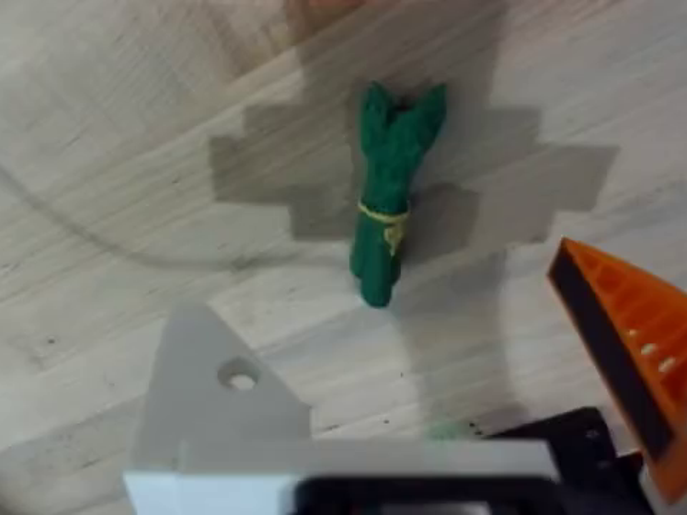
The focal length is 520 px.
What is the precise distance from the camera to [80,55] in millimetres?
198

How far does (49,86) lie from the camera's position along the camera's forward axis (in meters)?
0.20

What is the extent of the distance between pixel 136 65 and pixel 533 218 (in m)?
0.18

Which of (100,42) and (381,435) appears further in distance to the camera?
(381,435)

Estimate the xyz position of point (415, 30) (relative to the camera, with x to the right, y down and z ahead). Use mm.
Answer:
(27, -87, 203)

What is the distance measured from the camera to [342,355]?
0.927 feet

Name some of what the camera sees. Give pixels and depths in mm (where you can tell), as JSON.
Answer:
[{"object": "vegetable", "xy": [391, 193], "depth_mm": 209}, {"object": "bare white holder", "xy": [215, 408]}]

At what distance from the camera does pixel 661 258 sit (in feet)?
0.86

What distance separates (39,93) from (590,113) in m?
0.23

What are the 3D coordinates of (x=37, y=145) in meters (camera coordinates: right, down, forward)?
(-0.130, -0.048, 0.213)

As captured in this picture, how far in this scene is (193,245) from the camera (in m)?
0.24

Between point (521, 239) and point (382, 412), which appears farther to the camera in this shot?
point (382, 412)

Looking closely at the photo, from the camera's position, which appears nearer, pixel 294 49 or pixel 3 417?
pixel 294 49

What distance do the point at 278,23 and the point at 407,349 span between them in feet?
0.57

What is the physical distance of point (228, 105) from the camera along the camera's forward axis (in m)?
0.21

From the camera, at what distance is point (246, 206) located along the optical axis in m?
0.23

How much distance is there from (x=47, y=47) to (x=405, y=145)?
144mm

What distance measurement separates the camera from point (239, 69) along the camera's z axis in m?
0.20
